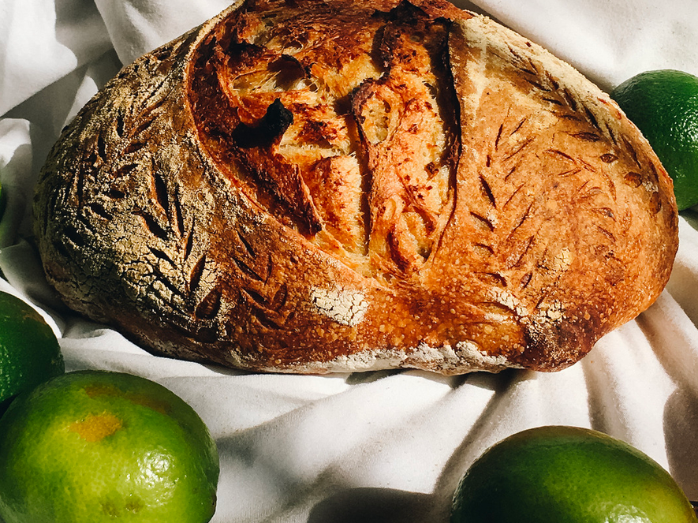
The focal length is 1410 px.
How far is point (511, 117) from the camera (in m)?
0.447
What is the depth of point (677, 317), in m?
0.469
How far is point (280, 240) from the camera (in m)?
0.428
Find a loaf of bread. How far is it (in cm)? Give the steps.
Position in the image: (358, 195)
Edge pixels: (40, 184), (671, 205)
Size in the image = √((671 − 40)² + (205 − 184)²) = 631 px
Physical size ≈ 19.8 cm
Distance from the camera = focal length × physical size / size in the image = 1410 × 19.8 / 631 = 44.2 cm
